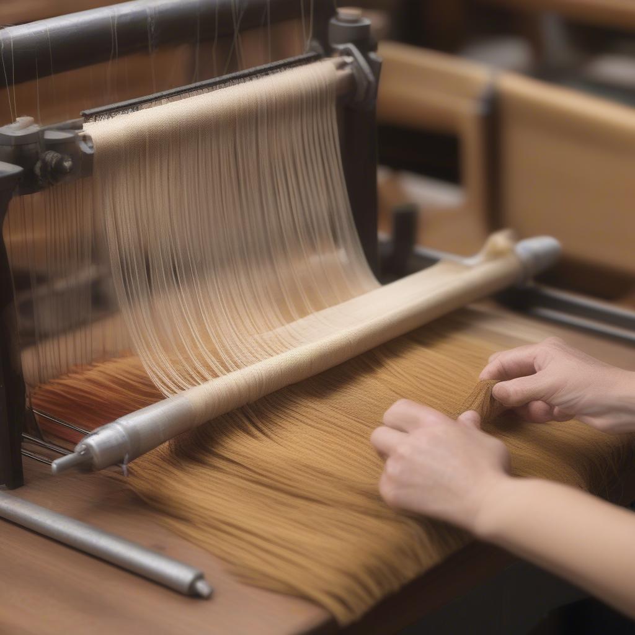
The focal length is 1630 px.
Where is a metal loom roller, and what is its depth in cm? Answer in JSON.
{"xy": [185, 413], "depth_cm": 132.9}
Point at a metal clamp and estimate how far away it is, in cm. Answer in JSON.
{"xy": [360, 53], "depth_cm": 155.3}
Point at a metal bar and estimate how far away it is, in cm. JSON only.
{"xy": [198, 87], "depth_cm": 142.6}
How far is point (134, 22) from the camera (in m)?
1.43
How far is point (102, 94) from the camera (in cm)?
152.8
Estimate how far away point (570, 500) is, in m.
1.21
